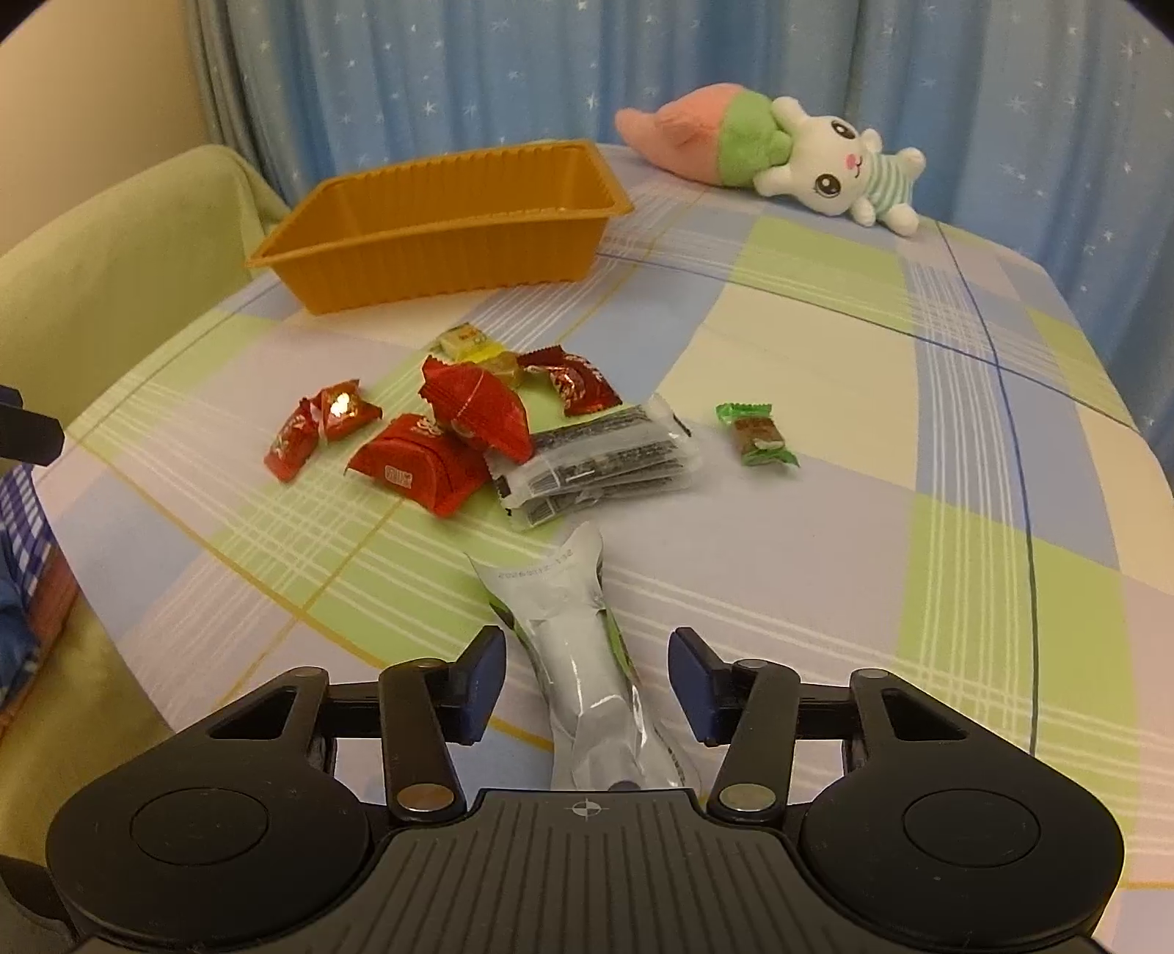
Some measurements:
Prompt: From this photo, how wide is the red candy at (x=417, y=459)? Tell me briefly.
Response: The width of the red candy at (x=417, y=459) is 1.3 in.

Prompt: Distance of the green packet at (x=760, y=442) from the lens? Tell me briefly.
Response: The green packet at (x=760, y=442) lies at roughly 9.5 in from the camera.

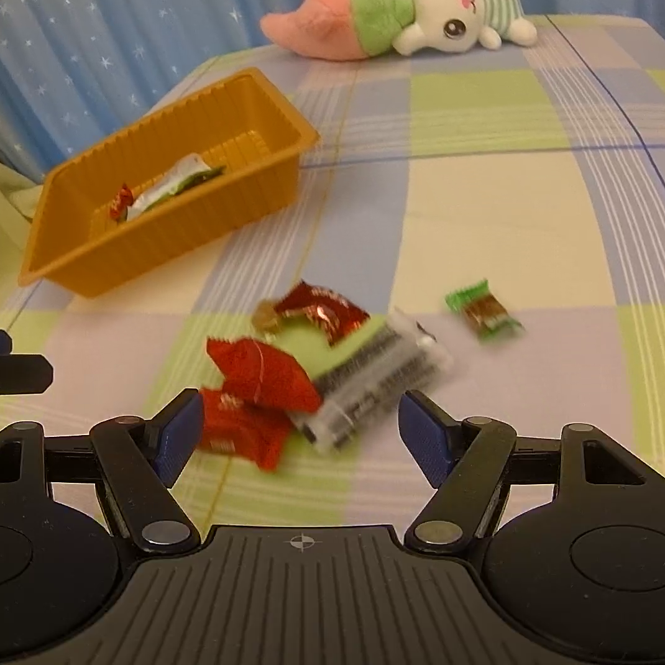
Prompt: Distance of the red candy at (x=263, y=374) from the lens? Tell me briefly.
Response: The red candy at (x=263, y=374) lies at roughly 9.2 in from the camera.

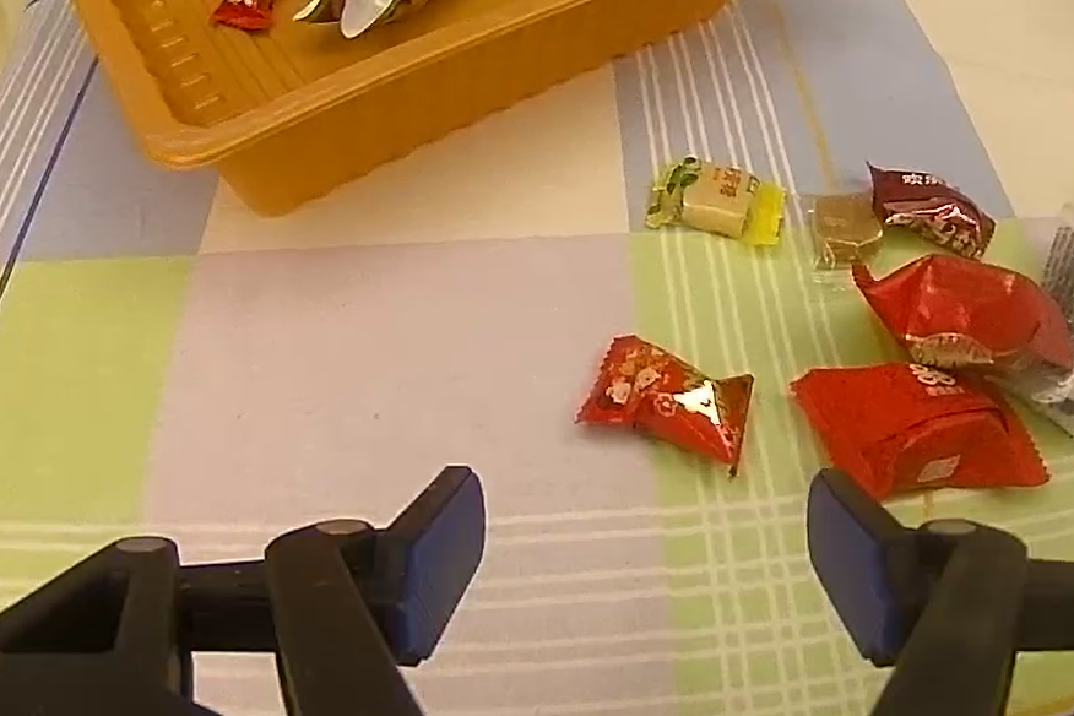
Prompt: Distance of the small red candy at (x=899, y=426) from the lens? Tell me briefly.
Response: The small red candy at (x=899, y=426) lies at roughly 9.4 in from the camera.

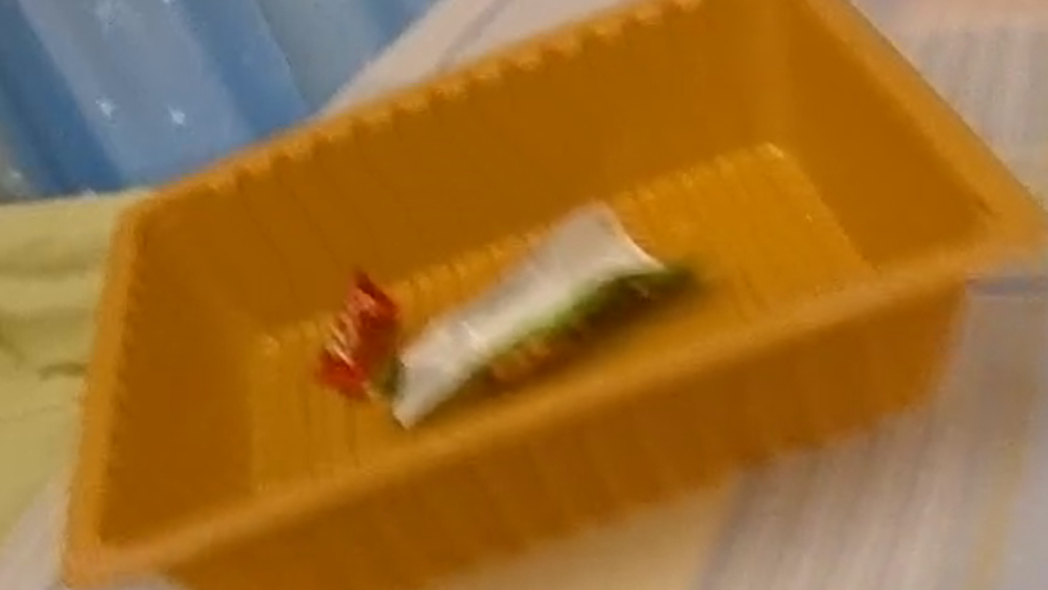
Prompt: Distance of the basket from the lens? Tell me briefly.
Response: The basket lies at roughly 20.3 in from the camera.

